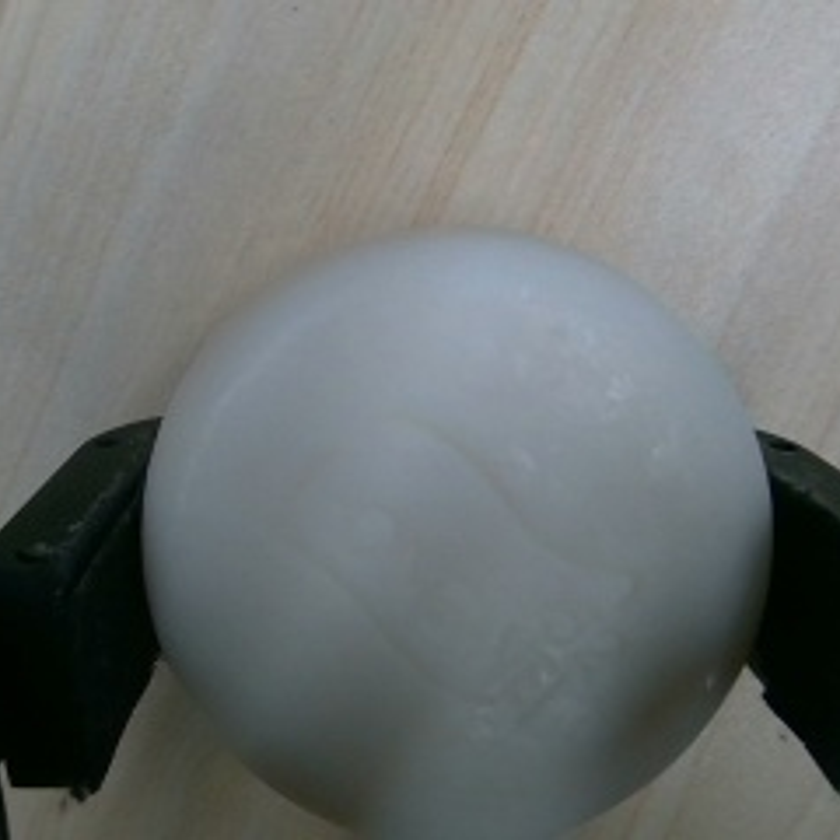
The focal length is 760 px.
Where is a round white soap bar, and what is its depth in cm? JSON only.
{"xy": [456, 491], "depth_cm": 6.9}
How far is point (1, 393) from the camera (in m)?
0.108
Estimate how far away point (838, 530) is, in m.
0.073
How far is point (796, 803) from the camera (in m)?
0.115
